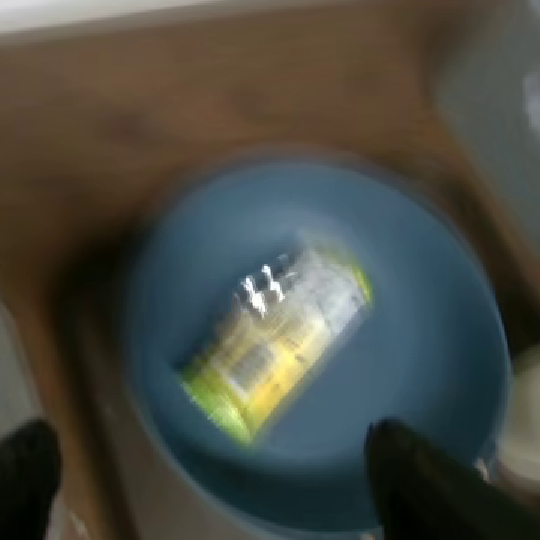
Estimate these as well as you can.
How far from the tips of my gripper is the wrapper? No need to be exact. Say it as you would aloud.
sixteen centimetres

